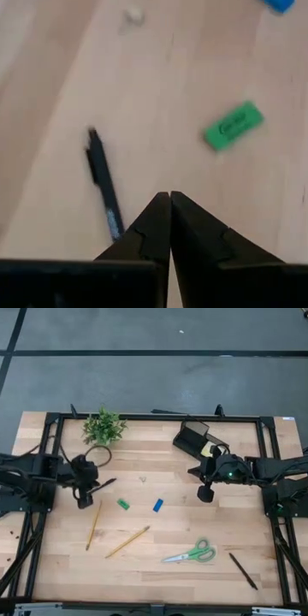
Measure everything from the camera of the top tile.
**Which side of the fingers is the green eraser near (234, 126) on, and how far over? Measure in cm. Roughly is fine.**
Right 7 centimeters.

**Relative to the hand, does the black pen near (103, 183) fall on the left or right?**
Left.

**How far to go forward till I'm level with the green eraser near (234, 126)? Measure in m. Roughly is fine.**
0.12 meters.

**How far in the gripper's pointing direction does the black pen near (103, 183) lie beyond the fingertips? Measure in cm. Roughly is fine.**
9 centimeters.

